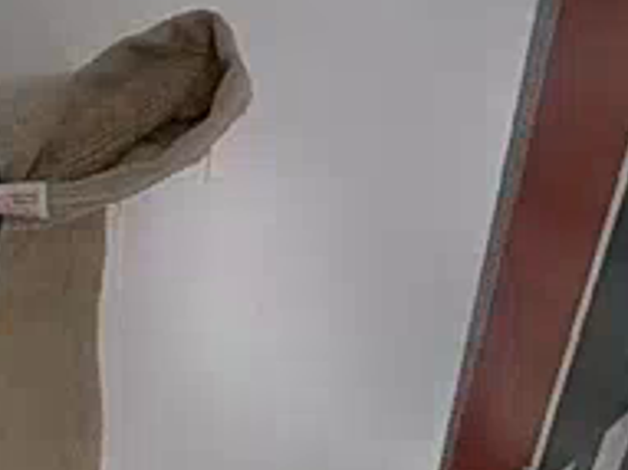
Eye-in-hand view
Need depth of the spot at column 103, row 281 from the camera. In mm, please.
353

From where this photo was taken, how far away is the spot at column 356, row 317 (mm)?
535

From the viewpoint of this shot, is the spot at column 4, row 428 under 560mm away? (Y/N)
Y.

